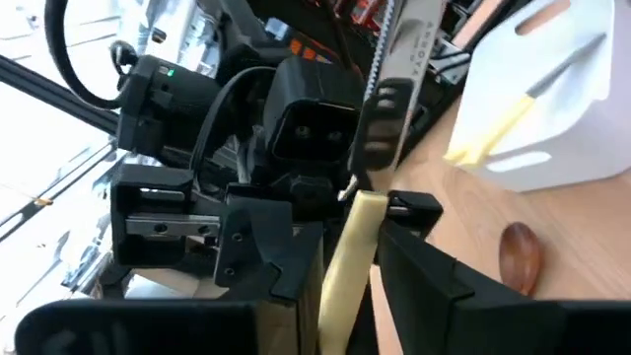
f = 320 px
The lateral correction needed for the serrated blade is to the right.
The cream handle has a depth from the camera of four inches.
The up/down move of the end effector in its own frame that lines it up with the serrated blade is two inches up.
